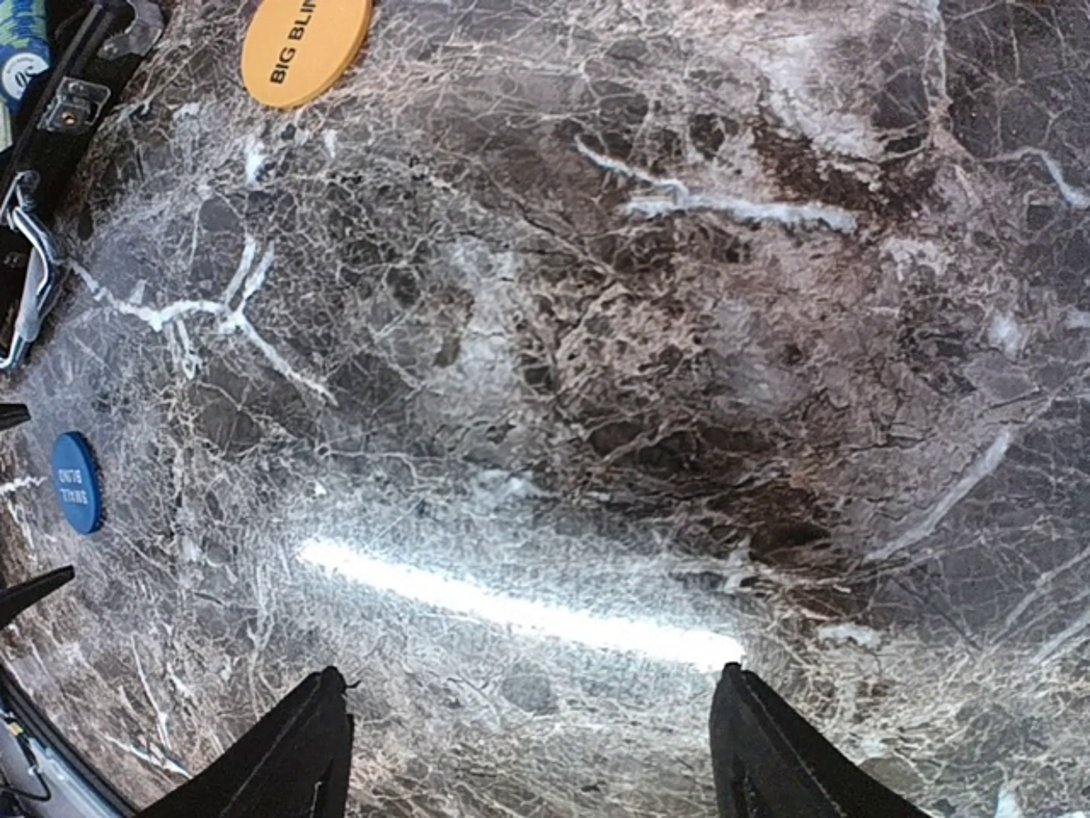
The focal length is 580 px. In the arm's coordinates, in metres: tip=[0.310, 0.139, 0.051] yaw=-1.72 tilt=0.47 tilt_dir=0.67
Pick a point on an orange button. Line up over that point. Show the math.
Orange button: at (304, 43)
Where the gripper would land: (592, 609)
Offset right in the image ≈ -0.081 m
Offset up in the image ≈ 0.151 m
Image right, in the arm's axes = (cos(yaw), sin(yaw)) = (cos(-1.72), sin(-1.72)) = (-0.149, -0.989)
Image up, in the arm's axes = (-sin(yaw), cos(yaw)) = (0.989, -0.149)
Move = offset right × image right + offset up × image up = -0.081 × (-0.149, -0.989) + 0.151 × (0.989, -0.149) = (0.161, 0.058) m
Target = tip + move = (0.310, 0.139) + (0.161, 0.058) = (0.471, 0.197) m
Distance to move = √(0.161² + 0.058²) = 0.171 m
Lined up before moving (within 0.02 m)? 0.171 ≥ 0.02, so no
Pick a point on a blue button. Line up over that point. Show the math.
Blue button: at (74, 460)
Where the gripper would land: (592, 609)
Offset right in the image ≈ -0.236 m
Offset up in the image ≈ 0.015 m
Image right, in the arm's axes = (cos(yaw), sin(yaw)) = (cos(-1.72), sin(-1.72)) = (-0.149, -0.989)
Image up, in the arm's axes = (-sin(yaw), cos(yaw)) = (0.989, -0.149)
Move = offset right × image right + offset up × image up = -0.236 × (-0.149, -0.989) + 0.015 × (0.989, -0.149) = (0.050, 0.231) m
Target = tip + move = (0.310, 0.139) + (0.050, 0.231) = (0.360, 0.370) m
Distance to move = √(0.050² + 0.231²) = 0.236 m
Lined up before moving (within 0.02 m)? 0.236 ≥ 0.02, so no
